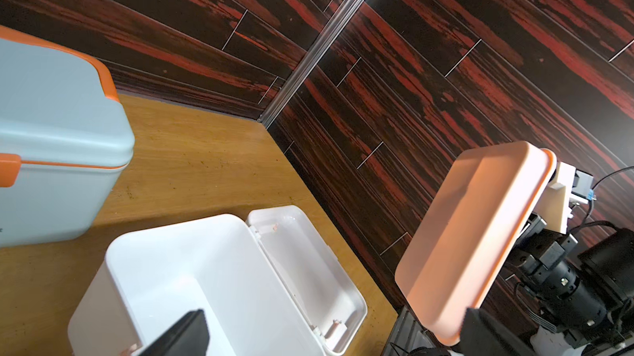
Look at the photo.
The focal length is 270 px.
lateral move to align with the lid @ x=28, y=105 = 254 mm left
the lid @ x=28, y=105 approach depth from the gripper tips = 163 mm
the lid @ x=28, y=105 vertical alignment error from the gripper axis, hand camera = 35 mm up
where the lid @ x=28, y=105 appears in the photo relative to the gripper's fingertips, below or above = above
